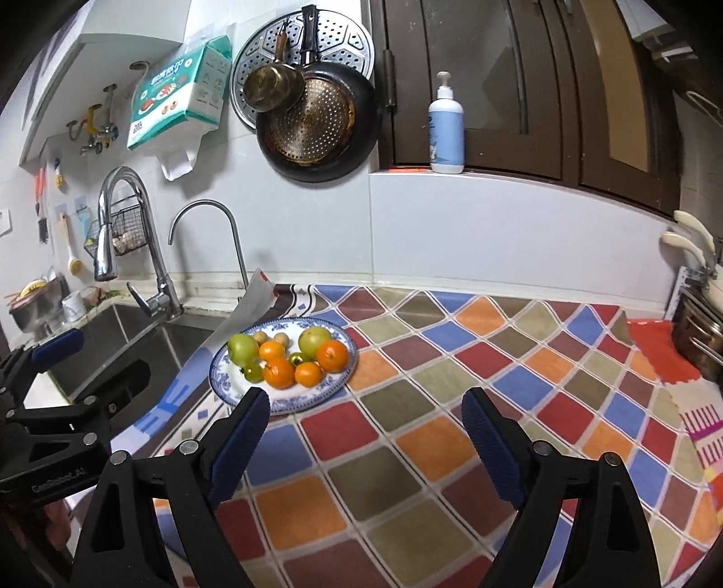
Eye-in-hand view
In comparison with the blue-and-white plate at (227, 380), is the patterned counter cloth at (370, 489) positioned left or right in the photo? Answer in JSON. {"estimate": "right"}
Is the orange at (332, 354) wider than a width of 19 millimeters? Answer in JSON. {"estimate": true}
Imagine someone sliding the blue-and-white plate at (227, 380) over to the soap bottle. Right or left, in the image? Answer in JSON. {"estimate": "right"}
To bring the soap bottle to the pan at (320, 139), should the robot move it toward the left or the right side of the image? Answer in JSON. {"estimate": "left"}
